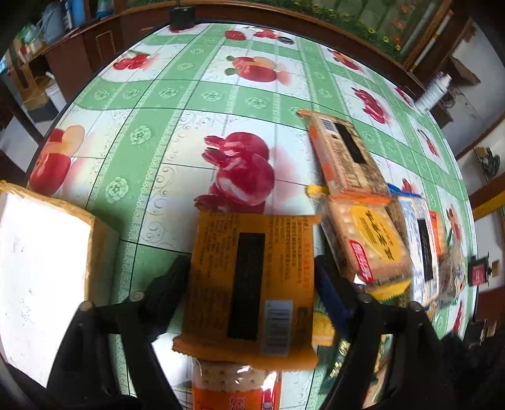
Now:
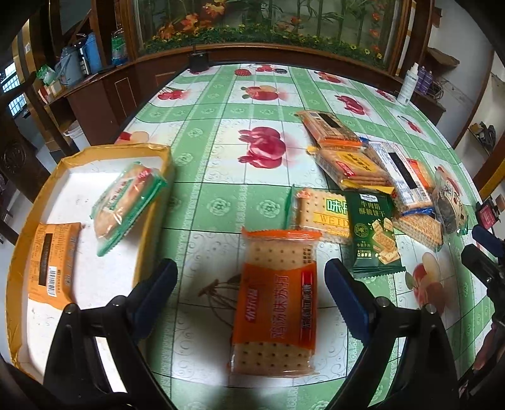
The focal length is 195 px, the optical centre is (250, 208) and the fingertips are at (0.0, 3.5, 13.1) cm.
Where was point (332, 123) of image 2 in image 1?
[354, 152]
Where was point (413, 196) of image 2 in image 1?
[424, 293]
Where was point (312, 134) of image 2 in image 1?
[321, 164]
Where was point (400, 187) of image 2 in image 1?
[415, 283]
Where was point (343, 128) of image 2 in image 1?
[369, 165]
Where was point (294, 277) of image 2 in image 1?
out of view
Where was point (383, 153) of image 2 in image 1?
[412, 220]
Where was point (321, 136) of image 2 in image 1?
[338, 182]
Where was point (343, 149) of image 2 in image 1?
[362, 204]
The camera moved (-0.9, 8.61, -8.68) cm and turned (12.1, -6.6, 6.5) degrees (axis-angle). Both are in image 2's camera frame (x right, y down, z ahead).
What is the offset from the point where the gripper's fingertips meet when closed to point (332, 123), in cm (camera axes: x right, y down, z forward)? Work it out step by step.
Match in image 1: (354, 152)
Lens distortion: too large to triangulate
Estimated depth ~ 23.0 cm
Right of the camera ~ 11.2 cm
Down from the camera ~ -11.5 cm
Offset = (right, down, depth) - fingertips = (11.2, -11.5, 23.0) - (0.0, 3.5, 13.1) = (11.2, -15.0, 9.9) cm
Between the fingers? no
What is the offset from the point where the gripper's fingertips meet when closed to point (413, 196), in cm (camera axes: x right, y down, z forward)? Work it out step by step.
Match in image 1: (424, 293)
Lens distortion: too large to triangulate
Estimated depth ~ 15.6 cm
Right of the camera ~ 17.8 cm
Down from the camera ~ -1.3 cm
Offset = (right, down, depth) - fingertips = (17.8, -1.3, 15.6) - (0.0, 3.5, 13.1) = (17.8, -4.8, 2.5) cm
Between the fingers? no
